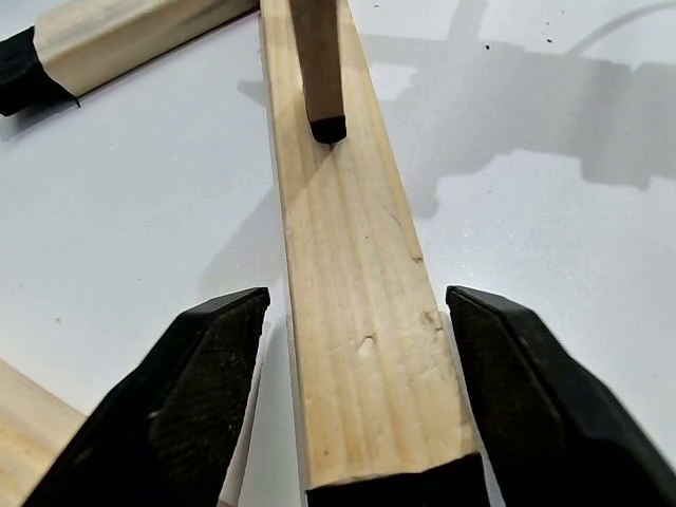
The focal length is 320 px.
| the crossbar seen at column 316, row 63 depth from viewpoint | 9.6 cm |
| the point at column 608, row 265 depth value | 10.9 cm |
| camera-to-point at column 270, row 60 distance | 13.0 cm |
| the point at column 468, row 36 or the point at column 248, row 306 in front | The point at column 248, row 306 |
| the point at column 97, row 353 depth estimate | 11.1 cm |
